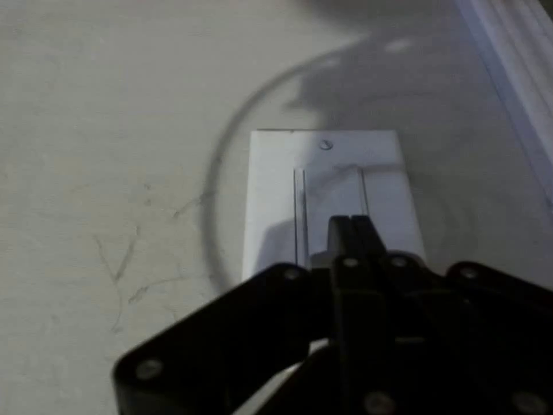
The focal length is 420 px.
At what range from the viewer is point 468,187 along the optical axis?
215 millimetres

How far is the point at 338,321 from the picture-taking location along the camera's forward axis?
0.306 ft

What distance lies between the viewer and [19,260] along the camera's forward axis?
19.0 centimetres

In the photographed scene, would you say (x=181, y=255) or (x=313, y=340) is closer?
(x=313, y=340)

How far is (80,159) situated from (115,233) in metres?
0.055

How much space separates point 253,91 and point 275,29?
0.224 feet

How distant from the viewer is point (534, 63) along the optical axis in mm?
261

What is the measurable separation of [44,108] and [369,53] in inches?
8.10

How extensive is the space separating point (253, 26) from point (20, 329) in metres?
0.236

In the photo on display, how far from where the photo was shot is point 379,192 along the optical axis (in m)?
0.207

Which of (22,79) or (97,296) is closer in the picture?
(97,296)

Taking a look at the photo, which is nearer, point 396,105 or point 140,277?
point 140,277

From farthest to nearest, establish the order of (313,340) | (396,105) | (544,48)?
(544,48) → (396,105) → (313,340)

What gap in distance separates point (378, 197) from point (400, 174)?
2.0cm

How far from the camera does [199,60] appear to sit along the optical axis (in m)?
0.277

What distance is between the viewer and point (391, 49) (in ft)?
0.931

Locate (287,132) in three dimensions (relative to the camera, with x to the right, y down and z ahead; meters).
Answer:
(0.006, -0.042, 0.235)

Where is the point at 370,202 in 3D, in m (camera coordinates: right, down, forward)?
(0.045, -0.002, 0.203)

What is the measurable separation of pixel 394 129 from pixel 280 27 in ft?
0.405

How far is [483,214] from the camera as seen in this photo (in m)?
0.205

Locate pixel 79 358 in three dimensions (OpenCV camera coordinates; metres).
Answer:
(-0.076, 0.059, 0.164)

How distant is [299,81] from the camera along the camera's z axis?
10.40 inches

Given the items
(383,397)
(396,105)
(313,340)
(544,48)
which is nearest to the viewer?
(383,397)
